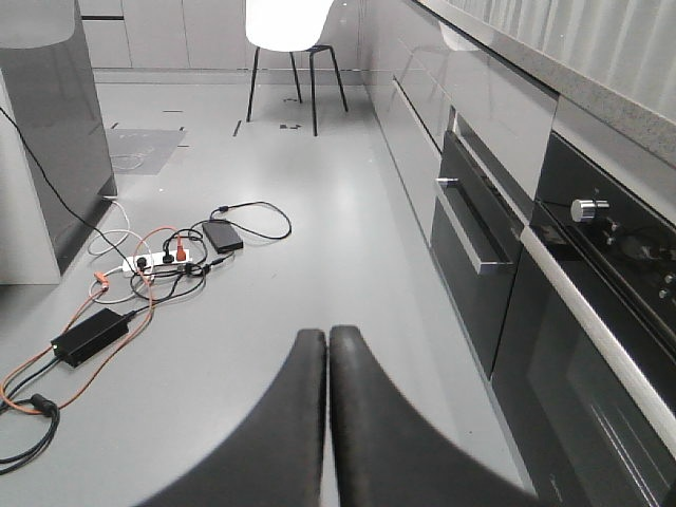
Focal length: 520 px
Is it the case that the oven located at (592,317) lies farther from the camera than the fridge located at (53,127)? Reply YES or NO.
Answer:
NO
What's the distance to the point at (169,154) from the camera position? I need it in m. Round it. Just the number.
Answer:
2.6
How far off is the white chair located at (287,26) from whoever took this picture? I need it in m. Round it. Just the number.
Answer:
2.8
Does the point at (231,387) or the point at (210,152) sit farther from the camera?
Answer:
point at (210,152)
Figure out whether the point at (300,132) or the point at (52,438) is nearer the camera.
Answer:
point at (52,438)
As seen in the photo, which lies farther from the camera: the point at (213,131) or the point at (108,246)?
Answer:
point at (213,131)
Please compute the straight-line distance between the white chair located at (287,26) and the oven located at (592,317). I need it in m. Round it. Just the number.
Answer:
2.5
